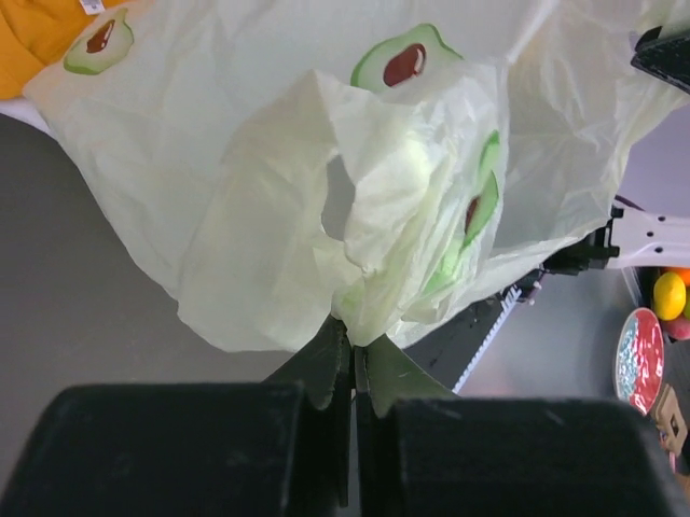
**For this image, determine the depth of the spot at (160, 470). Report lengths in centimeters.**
3.0 cm or so.

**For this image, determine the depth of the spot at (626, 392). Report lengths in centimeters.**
78.4 cm or so.

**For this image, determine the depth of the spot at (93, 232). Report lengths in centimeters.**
32.0 cm or so.

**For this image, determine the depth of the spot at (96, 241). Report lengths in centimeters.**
32.1 cm or so.

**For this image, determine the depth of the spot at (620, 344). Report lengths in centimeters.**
78.7 cm or so.

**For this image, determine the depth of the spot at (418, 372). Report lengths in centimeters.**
8.9 cm or so.

